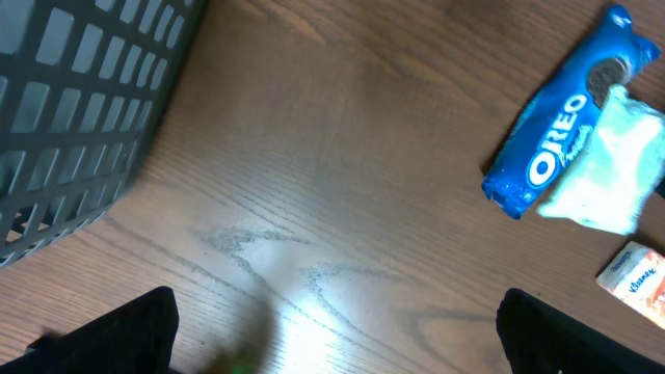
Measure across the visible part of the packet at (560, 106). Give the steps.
Physical span ≈ 5.6 cm
Edge pixels: (540, 90), (591, 132)
Span in pixels = √((591 - 540)² + (132 - 90)²) = 66 px
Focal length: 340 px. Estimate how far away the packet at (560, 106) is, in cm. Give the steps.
Depth = focal length · physical span / span in pixels = 340 · 5.6 / 66 = 28.8 cm
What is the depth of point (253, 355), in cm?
35.8
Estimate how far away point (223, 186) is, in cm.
33.3
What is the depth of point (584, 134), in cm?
29.4
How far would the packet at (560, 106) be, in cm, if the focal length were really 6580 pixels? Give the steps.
Depth = focal length · physical span / span in pixels = 6580 · 5.6 / 66 = 558.3 cm
